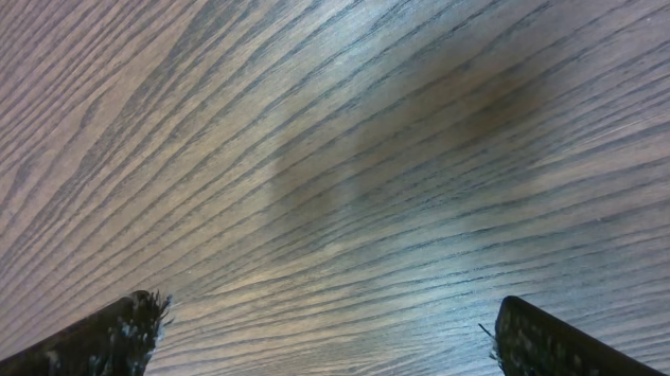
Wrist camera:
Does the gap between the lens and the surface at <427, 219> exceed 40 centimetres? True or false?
False.
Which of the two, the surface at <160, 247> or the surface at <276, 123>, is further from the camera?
The surface at <160, 247>.
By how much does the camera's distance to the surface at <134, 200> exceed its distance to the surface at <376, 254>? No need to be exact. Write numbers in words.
Three centimetres.
